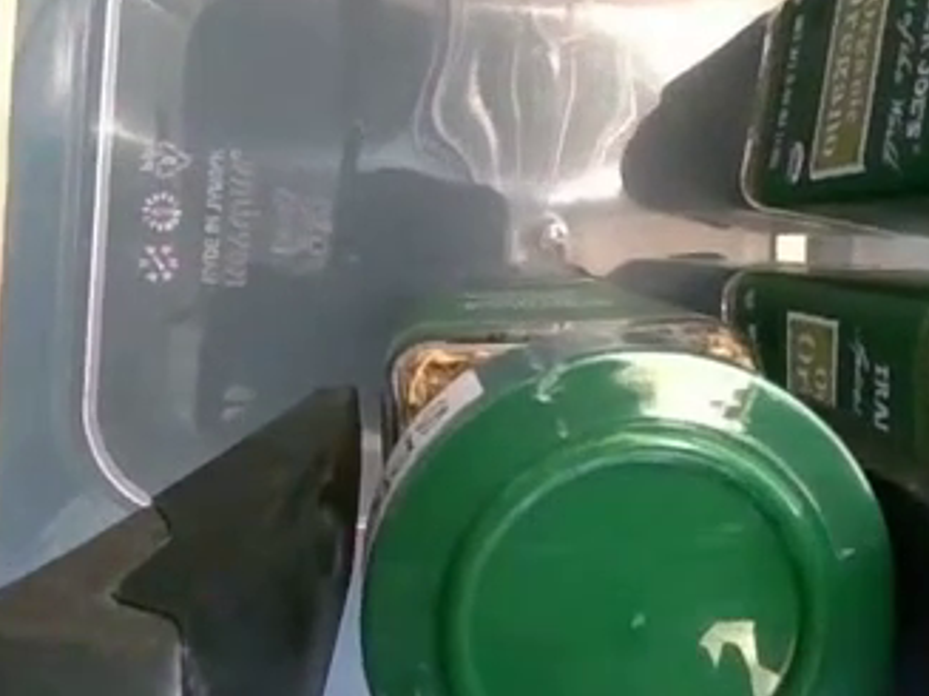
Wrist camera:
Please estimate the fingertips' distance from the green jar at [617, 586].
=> 1.5 in
